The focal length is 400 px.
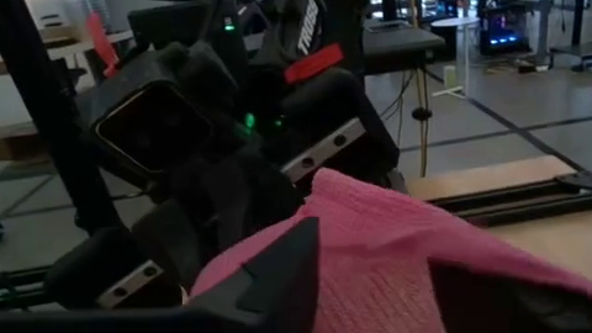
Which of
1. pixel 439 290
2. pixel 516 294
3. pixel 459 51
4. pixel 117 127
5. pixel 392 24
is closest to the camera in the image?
pixel 516 294

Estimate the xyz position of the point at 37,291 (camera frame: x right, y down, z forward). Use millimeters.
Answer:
(-385, 188, 635)

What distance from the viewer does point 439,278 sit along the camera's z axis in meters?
0.09

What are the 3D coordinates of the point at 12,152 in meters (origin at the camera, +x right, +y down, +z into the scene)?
(-1.695, -0.086, 2.560)

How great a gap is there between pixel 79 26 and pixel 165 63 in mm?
3088

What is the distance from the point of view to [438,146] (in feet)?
9.03

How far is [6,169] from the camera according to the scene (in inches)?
98.60

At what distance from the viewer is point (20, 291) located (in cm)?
64.3

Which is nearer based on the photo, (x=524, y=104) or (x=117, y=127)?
(x=117, y=127)

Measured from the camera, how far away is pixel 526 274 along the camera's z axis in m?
0.07

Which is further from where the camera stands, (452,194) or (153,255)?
(452,194)

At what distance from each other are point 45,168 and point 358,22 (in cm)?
247.1

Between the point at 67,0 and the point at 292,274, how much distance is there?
3.35 metres

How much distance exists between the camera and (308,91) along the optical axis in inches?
7.71

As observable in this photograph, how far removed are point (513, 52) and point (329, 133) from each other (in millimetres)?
5157

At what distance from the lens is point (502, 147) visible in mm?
2561

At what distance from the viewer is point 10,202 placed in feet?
9.92

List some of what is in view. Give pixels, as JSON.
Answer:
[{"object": "strip", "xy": [373, 286]}]
